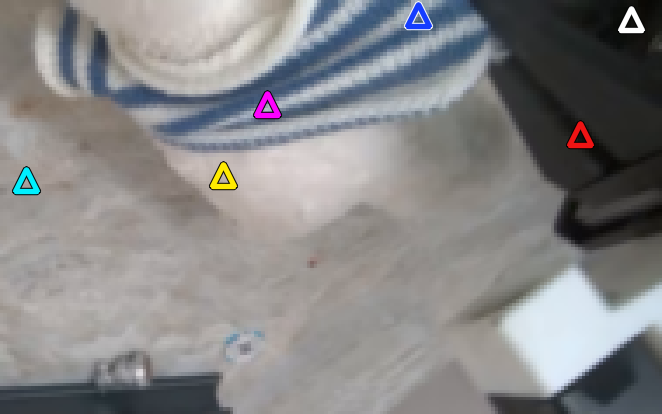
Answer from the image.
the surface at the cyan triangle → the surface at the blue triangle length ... 263mm
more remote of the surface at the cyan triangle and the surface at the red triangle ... the surface at the cyan triangle
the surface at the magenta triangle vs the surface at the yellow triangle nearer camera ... the surface at the magenta triangle
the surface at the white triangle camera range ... 200mm
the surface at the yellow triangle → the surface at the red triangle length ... 124mm
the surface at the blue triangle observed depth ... 181mm
